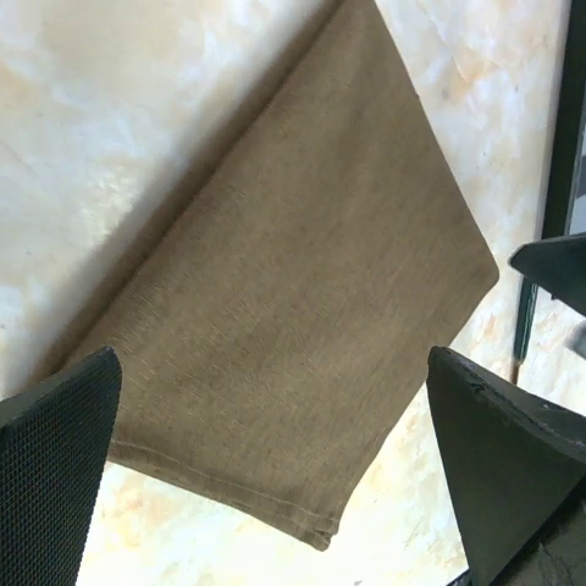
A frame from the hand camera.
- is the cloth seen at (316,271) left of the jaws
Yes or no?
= no
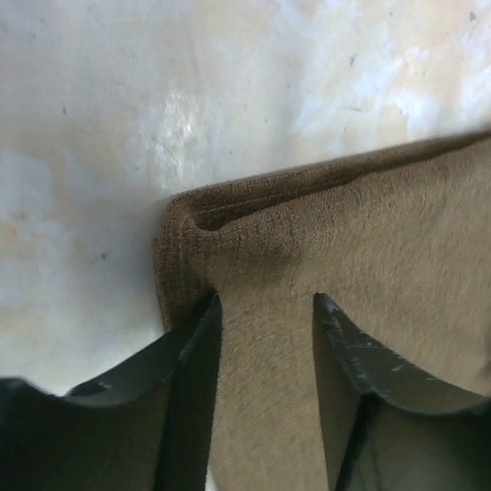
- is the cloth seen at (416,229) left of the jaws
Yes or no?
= no
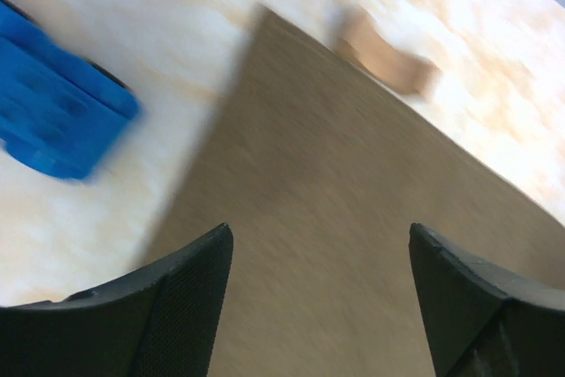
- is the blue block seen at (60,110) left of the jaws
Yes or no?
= yes
